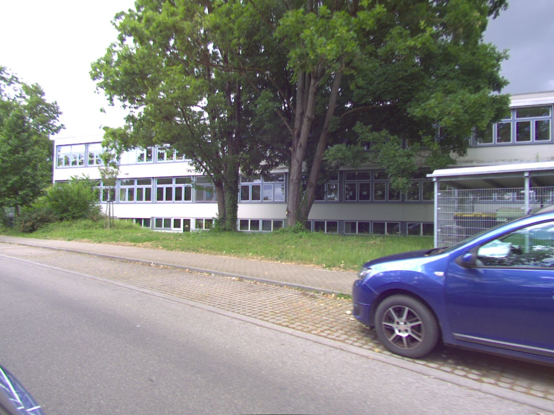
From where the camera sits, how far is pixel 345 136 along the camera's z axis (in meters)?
22.7

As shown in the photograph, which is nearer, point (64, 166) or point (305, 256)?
point (305, 256)

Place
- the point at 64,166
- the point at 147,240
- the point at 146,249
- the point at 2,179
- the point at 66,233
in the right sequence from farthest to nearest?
the point at 64,166, the point at 2,179, the point at 66,233, the point at 147,240, the point at 146,249

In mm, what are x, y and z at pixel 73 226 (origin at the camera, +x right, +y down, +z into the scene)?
(-13704, 1220, 23410)

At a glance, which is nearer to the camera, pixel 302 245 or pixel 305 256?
pixel 305 256

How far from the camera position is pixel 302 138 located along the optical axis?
1557cm

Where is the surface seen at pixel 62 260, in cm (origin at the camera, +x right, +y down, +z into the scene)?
(-677, 162, 1095)

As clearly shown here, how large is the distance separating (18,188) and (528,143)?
3424 cm

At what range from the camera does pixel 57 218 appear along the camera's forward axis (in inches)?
950

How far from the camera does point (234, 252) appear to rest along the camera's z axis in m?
11.6

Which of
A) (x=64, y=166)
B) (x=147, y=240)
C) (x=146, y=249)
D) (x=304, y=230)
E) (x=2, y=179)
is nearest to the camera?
(x=146, y=249)

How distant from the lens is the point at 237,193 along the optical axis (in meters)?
20.1

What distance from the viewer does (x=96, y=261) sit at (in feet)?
35.2

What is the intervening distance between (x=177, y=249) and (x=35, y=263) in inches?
170

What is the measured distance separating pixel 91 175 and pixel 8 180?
14.7m

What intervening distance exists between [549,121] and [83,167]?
138 ft

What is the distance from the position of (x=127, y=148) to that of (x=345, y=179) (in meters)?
16.0

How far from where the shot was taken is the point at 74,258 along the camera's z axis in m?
11.4

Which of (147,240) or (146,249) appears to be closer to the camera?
(146,249)

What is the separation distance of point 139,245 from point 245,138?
9.24 meters

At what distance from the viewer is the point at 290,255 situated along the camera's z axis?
34.4ft

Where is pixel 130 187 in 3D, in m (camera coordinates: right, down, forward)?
(-14.97, -1.94, 35.33)

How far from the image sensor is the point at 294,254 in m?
10.9
